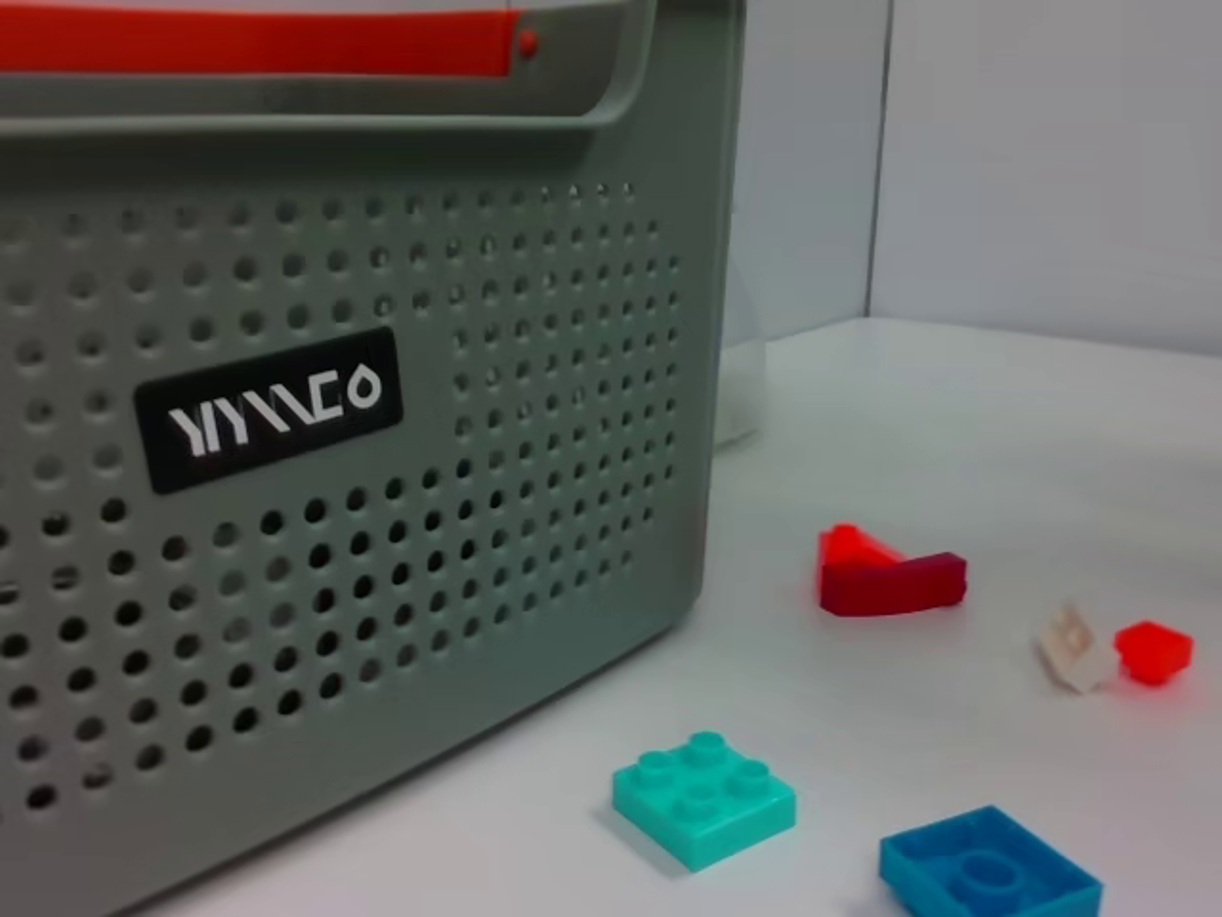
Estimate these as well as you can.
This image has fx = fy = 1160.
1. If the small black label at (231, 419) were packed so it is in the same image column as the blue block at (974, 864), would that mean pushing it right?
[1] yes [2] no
1
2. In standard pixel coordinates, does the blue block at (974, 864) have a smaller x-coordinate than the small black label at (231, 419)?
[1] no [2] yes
1
